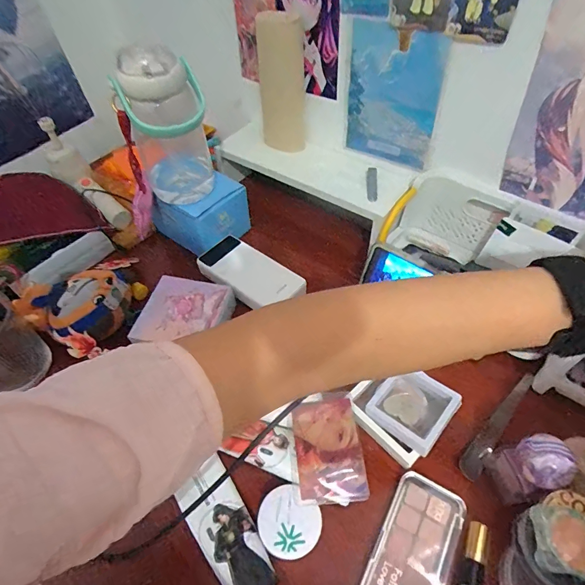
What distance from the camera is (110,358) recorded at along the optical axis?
0.627 ft

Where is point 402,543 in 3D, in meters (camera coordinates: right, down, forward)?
(0.096, 0.219, 0.332)

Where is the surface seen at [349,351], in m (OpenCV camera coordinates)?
(0.032, 0.033, 0.213)

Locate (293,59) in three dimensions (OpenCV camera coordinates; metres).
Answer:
(0.001, -0.306, 0.499)

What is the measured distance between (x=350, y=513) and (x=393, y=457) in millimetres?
67

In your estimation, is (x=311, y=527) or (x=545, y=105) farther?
(x=545, y=105)

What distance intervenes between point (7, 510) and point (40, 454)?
21mm

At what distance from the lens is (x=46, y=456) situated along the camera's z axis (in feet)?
0.504

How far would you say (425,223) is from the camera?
0.527 m

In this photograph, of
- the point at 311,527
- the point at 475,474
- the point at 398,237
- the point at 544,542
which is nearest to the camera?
the point at 544,542

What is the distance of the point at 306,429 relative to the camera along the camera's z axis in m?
0.378

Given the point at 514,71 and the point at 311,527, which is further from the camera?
the point at 514,71

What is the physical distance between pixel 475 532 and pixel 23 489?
34.5 cm

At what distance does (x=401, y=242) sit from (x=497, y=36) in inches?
10.08

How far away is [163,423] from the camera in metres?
0.171

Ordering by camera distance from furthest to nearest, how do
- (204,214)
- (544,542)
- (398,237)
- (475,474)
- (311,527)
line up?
(398,237)
(204,214)
(475,474)
(311,527)
(544,542)

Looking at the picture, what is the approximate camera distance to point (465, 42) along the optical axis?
1.255ft

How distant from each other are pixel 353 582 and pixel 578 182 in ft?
1.468

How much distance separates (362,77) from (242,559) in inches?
20.57

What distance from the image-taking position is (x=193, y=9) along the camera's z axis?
0.471 metres

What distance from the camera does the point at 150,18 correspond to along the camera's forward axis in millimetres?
380

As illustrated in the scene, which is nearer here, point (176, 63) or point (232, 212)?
point (176, 63)

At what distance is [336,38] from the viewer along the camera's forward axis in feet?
1.500
